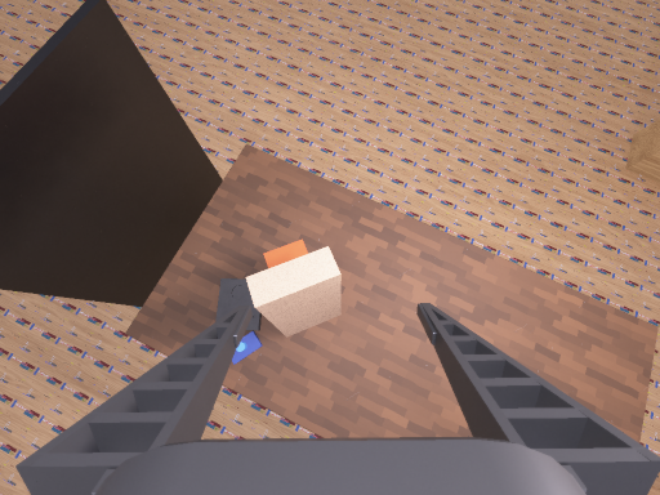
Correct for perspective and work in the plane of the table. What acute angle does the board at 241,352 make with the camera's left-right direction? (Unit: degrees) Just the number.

34

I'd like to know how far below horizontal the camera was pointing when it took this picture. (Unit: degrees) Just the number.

75

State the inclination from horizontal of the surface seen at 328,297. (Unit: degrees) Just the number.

79

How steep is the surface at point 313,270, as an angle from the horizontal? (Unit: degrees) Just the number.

11

